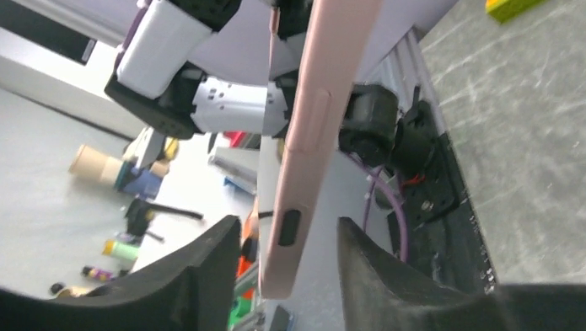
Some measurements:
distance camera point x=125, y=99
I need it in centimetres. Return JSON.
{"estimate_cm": 45.3}
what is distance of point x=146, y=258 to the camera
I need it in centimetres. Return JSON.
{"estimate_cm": 251.6}
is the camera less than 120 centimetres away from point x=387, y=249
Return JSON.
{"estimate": true}
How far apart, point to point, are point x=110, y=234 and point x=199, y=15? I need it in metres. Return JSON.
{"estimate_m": 2.799}
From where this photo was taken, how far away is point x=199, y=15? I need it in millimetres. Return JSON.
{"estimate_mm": 314}
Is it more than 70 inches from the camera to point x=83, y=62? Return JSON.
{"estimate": false}
